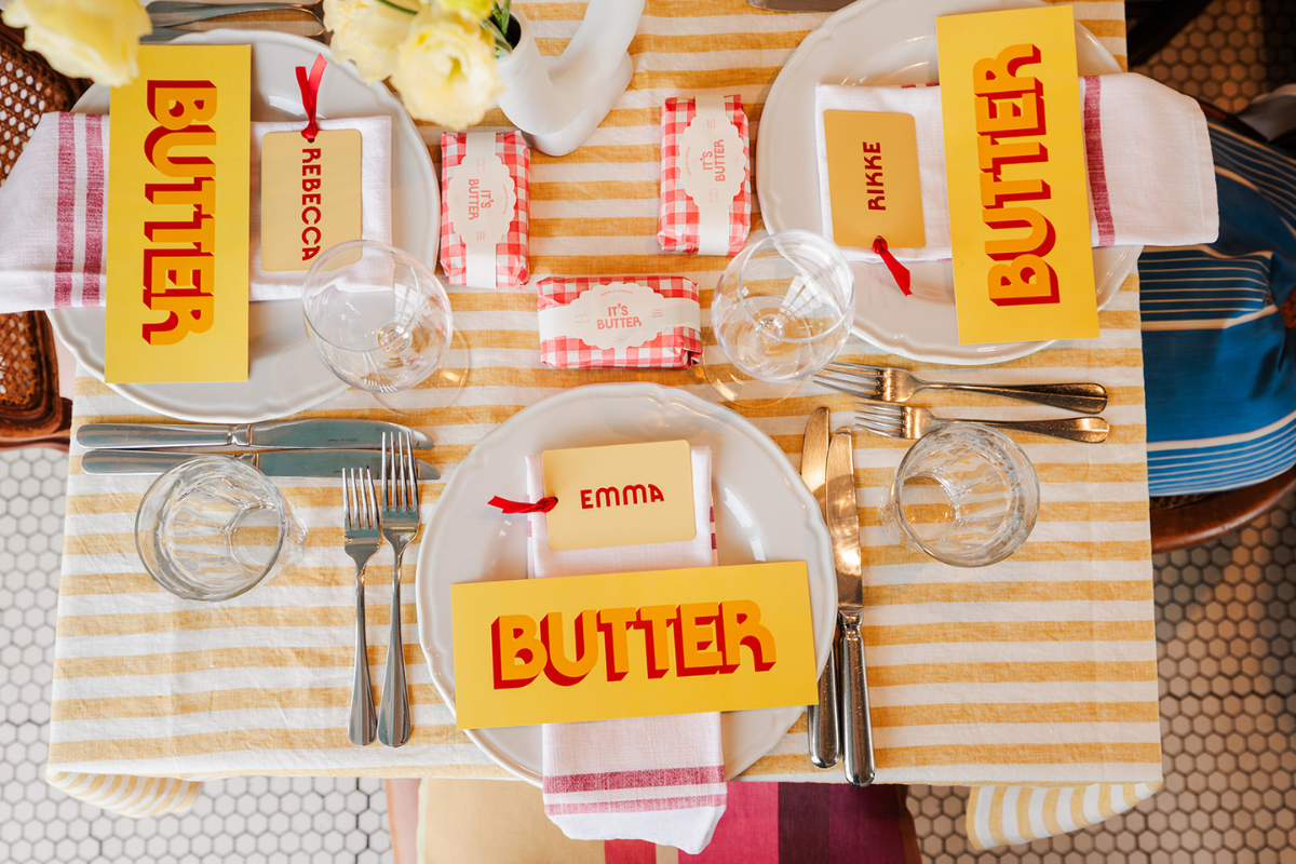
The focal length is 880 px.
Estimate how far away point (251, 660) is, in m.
0.558
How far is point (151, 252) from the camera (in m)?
0.545
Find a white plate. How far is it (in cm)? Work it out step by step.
Location: (618, 419)
Endpoints: (420, 551), (817, 512)
Span in the image = √((817 − 420)² + (551 − 512)²) = 399 px
True span ≈ 24.6 cm
Depth = focal length × true span / span in the image = 880 × 24.6 / 399 = 54.3 cm
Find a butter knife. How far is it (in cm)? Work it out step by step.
Location: (848, 609)
Endpoints: (837, 430), (858, 785)
Span in the image = √((858 − 837)² + (785 − 430)²) = 356 px
True span ≈ 22.4 cm
Depth = focal length × true span / span in the image = 880 × 22.4 / 356 = 55.4 cm
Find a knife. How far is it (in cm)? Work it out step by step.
Location: (829, 673)
Endpoints: (817, 408), (827, 766)
Span in the image = √((827 − 817)² + (766 − 408)²) = 358 px
True span ≈ 22.5 cm
Depth = focal length × true span / span in the image = 880 × 22.5 / 358 = 55.3 cm
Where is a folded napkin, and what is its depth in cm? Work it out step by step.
Location: (1119, 163)
Endpoints: (819, 148), (1212, 171)
Span in the image = √((1212 − 819)² + (171 − 148)²) = 394 px
True span ≈ 25.2 cm
Depth = focal length × true span / span in the image = 880 × 25.2 / 394 = 56.3 cm
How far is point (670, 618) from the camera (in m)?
0.537
